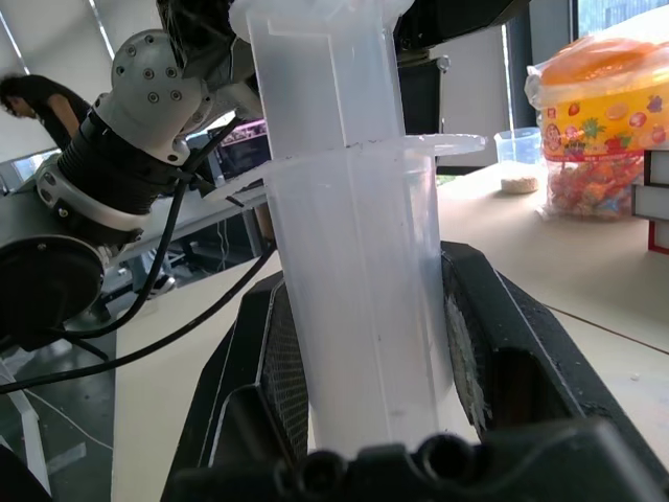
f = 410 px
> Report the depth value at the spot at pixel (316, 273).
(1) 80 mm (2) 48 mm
(1)
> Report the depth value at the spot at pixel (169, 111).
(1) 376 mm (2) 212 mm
(2)
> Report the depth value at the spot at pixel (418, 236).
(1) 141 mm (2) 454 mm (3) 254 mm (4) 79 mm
(4)
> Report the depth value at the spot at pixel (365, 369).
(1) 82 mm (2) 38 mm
(1)
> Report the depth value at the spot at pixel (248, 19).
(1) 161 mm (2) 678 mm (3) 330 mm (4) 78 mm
(4)
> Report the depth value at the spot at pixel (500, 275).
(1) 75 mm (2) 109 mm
(1)
